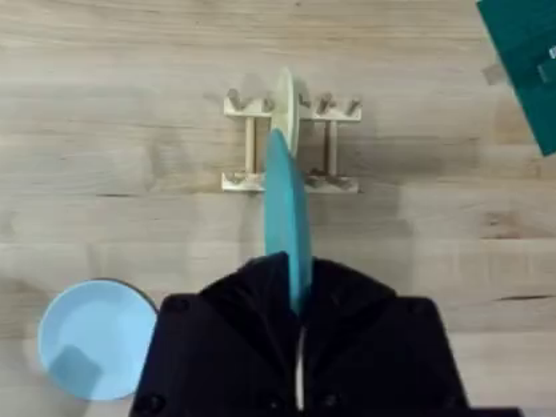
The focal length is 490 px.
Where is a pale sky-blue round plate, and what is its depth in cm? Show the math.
Pixel: (96, 327)
Edges: (77, 395), (110, 280)
Size in pixels = √((110 − 77)² + (395 − 280)²) = 120 px
True size ≈ 11.5 cm
Depth = focal length × true size ÷ size in pixels = 490 × 11.5 ÷ 120 = 47.0 cm
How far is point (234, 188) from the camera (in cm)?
44.6
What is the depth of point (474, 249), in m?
0.470
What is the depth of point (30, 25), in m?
0.448
